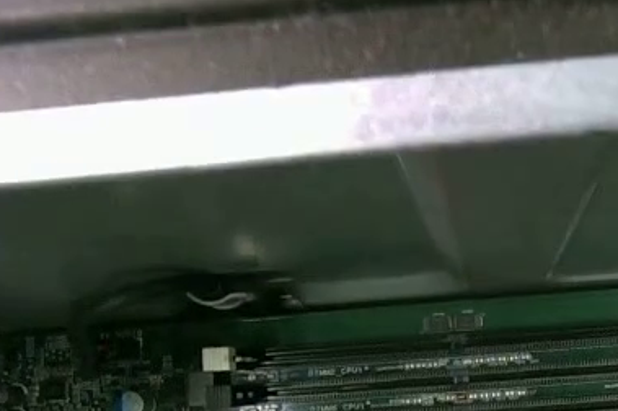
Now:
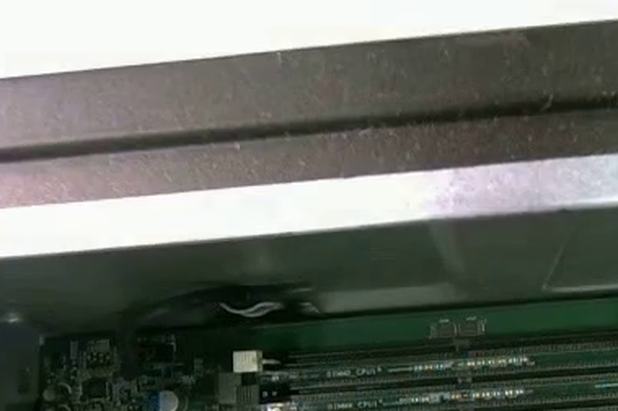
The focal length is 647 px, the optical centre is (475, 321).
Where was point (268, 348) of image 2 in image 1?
[243, 344]
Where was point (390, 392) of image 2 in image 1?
[378, 392]
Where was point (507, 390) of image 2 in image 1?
[508, 391]
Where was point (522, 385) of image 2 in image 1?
[524, 385]
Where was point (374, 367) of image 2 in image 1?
[360, 366]
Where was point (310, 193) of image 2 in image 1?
[226, 109]
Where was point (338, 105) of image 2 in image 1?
out of view
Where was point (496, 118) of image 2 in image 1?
out of view
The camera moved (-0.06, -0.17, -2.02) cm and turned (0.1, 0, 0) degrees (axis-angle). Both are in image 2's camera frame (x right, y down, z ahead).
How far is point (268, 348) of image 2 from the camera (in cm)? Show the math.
In image 1: (243, 344)
Lens distortion: small
Corrected for the turn = (243, 344) rotated by (-0.1, 0, 0) degrees = (243, 345)
Parallax in x = 243 - 268 = -25 px
Pixels from centre = 243 - 475 = -232 px
Depth = (focal length * move right - pixels from centre * move ahead) / parallax = (647 * (-0.06) - (-232) * (-2.02)) / (-25) = (-38.82 - 468.64) / (-25) = -507.46 / (-25) = 20.3 cm
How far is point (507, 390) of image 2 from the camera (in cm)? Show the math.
In image 1: (508, 391)
Lens distortion: small
Corrected for the turn = (508, 391) rotated by (-0.1, 0, 0) degrees = (508, 392)
Parallax in y = 392 - 390 = 2 px, too small to triangulate
Estimated depth: about 20.8 cm
